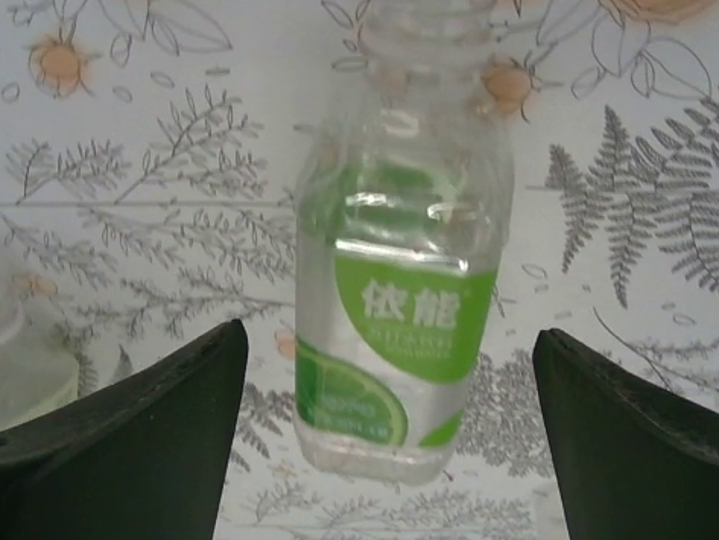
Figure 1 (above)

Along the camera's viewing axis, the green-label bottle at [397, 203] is 15.1 centimetres out.
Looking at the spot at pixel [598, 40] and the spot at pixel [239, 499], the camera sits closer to the spot at pixel [598, 40].
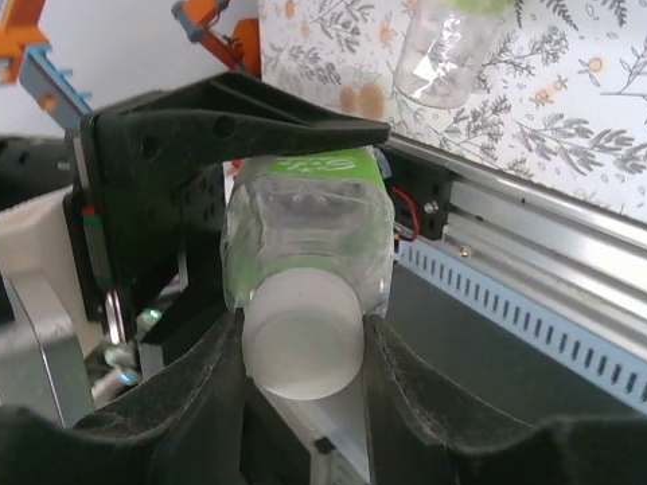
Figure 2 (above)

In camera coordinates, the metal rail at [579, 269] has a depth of 39.0 centimetres.
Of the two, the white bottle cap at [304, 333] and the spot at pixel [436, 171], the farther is the spot at pixel [436, 171].
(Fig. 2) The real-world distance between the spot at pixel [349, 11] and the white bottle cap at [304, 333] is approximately 47.1 centimetres.
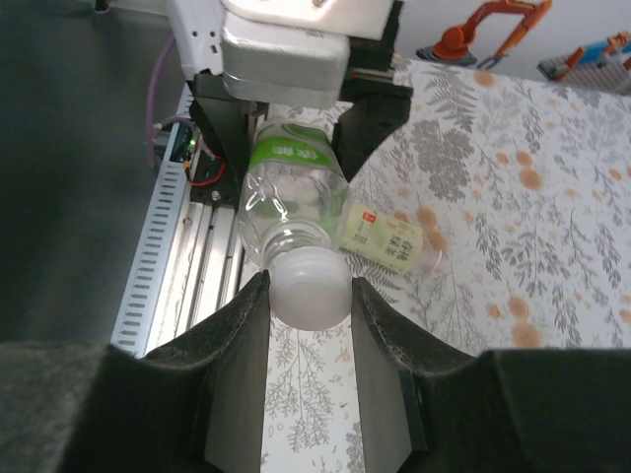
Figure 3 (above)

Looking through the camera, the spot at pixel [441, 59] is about 77.8 centimetres away.
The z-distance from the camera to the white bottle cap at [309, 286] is 13.7 centimetres.
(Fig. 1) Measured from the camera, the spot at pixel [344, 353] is 17.2 centimetres away.
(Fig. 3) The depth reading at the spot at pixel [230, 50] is 12.2 centimetres.
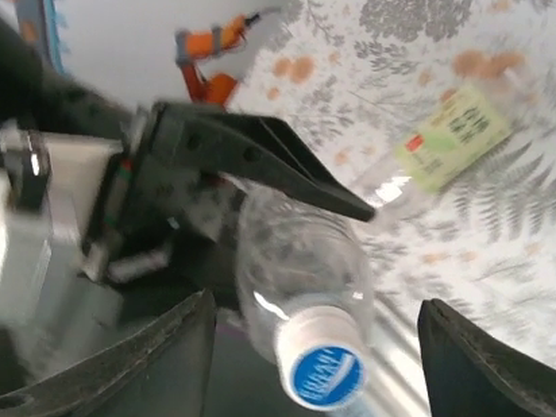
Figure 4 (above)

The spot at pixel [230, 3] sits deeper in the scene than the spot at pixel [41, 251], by 62.9 centimetres.
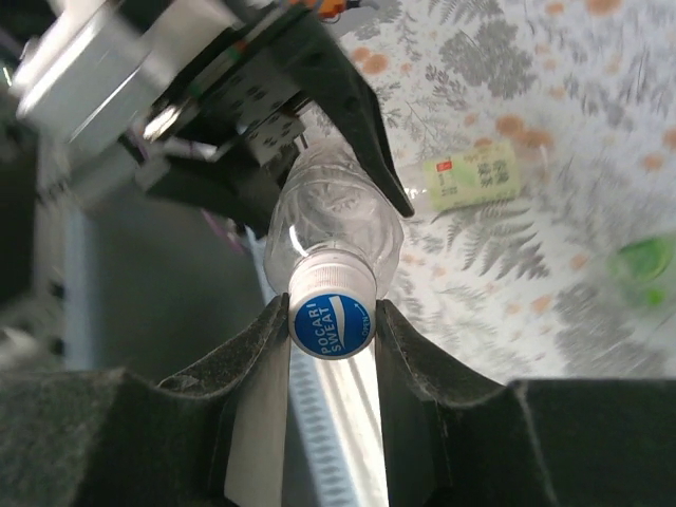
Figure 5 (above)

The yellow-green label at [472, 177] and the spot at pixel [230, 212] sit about 31.6 centimetres from each other.
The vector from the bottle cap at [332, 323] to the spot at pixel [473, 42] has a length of 59.9 centimetres.
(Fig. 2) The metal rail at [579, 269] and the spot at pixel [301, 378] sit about 31.8 centimetres from each other.
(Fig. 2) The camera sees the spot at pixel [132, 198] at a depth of 18.0 centimetres.
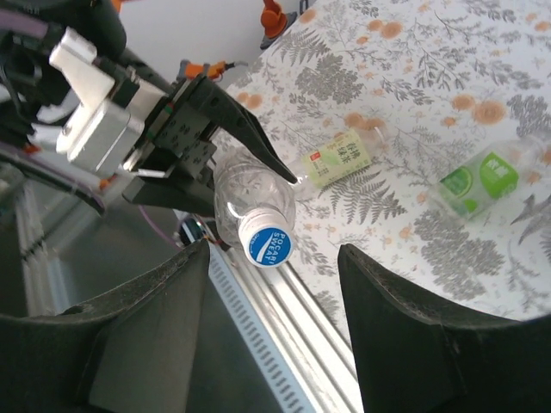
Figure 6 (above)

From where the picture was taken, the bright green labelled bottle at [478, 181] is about 41.9 centimetres away.
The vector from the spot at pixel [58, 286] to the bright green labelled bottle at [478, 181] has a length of 90.9 centimetres.
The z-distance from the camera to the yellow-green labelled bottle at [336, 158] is 53.0 centimetres.
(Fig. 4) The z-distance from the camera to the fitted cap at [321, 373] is 17.2 centimetres.
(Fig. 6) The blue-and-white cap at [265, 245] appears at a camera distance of 19.5 centimetres.
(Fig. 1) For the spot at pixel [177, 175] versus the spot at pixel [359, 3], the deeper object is the spot at pixel [177, 175].
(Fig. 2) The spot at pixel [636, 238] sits 34.8 centimetres from the camera.
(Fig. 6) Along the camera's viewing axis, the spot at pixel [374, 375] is 9.4 centimetres out.
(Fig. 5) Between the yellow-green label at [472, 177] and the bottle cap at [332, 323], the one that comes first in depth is the bottle cap.
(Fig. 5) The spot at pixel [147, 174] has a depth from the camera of 17.9 centimetres.
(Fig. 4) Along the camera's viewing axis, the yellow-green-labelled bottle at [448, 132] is 48.3 centimetres out.
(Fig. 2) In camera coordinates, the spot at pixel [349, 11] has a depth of 53.0 centimetres.
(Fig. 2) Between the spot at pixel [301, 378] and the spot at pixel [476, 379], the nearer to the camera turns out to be the spot at pixel [301, 378].
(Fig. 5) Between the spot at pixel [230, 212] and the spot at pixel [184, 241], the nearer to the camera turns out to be the spot at pixel [230, 212].
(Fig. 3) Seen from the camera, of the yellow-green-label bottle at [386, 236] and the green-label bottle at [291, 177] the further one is the yellow-green-label bottle.
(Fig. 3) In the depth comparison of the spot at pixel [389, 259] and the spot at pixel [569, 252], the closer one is the spot at pixel [389, 259].
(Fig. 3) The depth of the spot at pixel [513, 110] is 68.2 centimetres.
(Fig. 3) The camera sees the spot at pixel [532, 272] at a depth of 54.9 centimetres.
